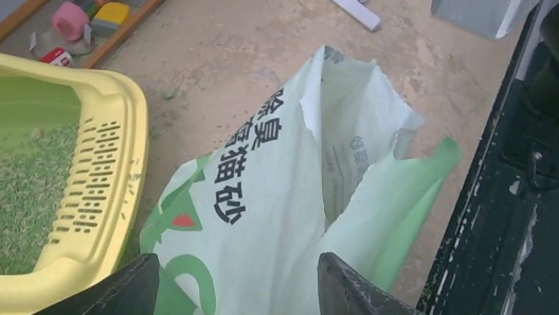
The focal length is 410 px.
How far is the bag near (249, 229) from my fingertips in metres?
0.116 m

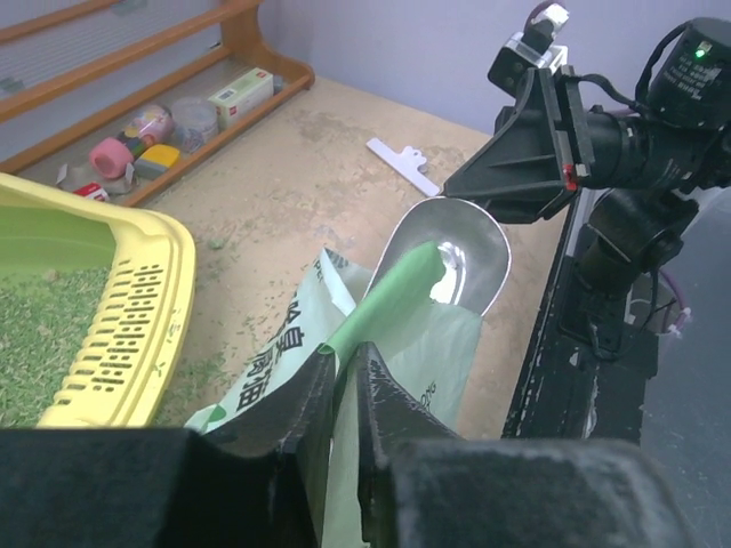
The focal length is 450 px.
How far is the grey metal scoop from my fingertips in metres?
0.190 m

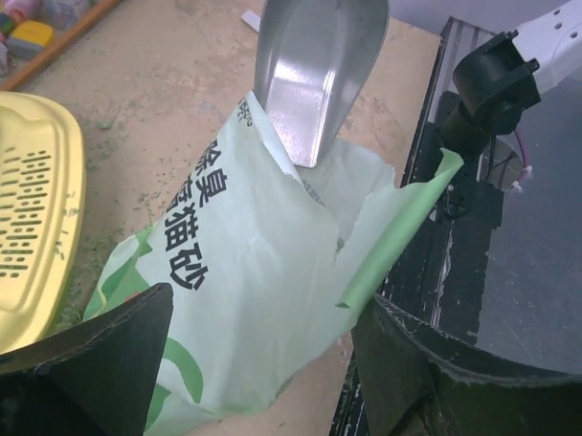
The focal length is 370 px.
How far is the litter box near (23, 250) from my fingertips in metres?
0.243 m

